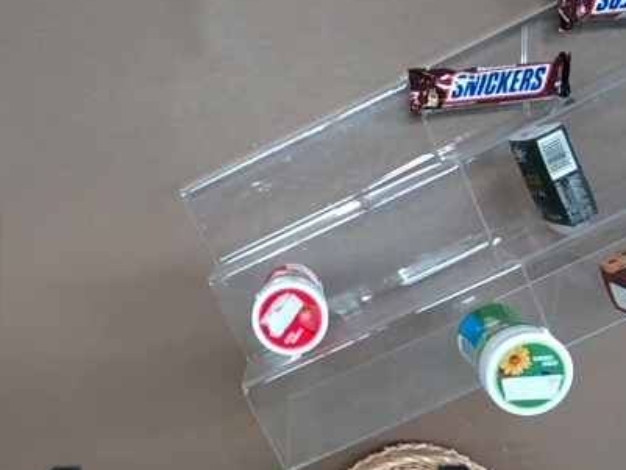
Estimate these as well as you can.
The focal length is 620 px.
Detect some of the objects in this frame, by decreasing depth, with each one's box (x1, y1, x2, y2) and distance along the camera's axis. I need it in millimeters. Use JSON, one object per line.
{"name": "Snickers bar", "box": [409, 53, 571, 116], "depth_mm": 503}
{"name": "small black box", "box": [509, 123, 598, 226], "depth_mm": 438}
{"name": "white green lidded jar", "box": [457, 303, 573, 415], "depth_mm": 356}

